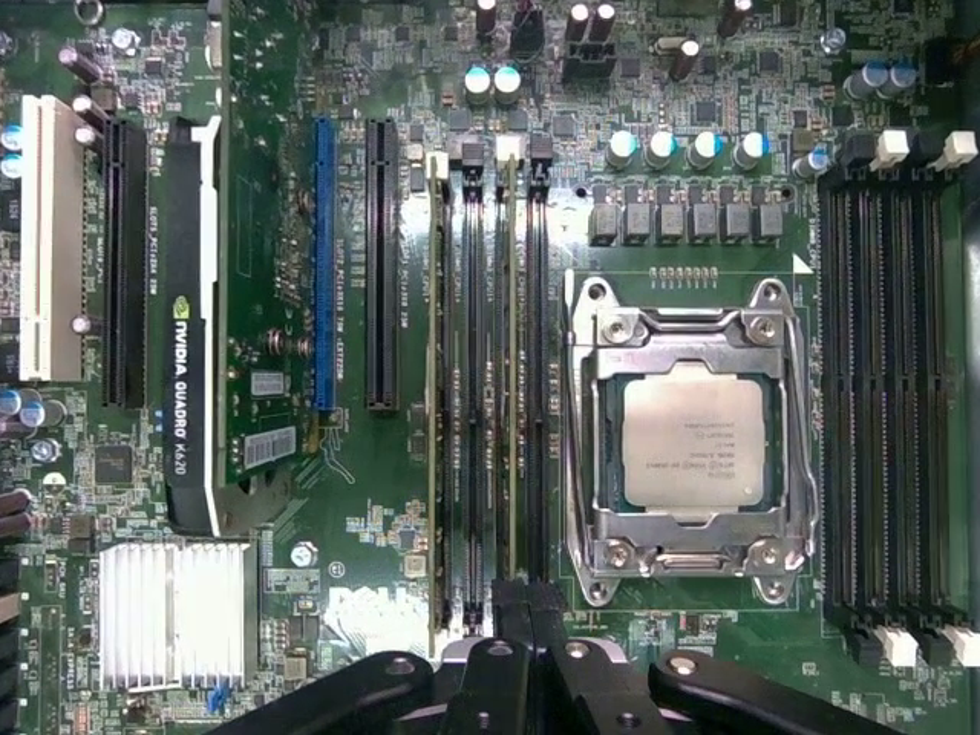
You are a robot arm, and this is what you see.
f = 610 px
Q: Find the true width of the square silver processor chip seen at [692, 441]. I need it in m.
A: Roughly 0.044 metres.
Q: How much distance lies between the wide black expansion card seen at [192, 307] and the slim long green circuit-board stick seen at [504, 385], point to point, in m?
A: They're about 0.096 metres apart.
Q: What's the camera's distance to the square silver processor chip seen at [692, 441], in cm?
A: About 18.5 centimetres from the camera.
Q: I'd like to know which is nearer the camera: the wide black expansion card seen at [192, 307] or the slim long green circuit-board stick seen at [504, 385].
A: It looks like the wide black expansion card is nearer.
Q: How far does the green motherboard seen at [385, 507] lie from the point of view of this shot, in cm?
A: 19.2 centimetres from the camera.
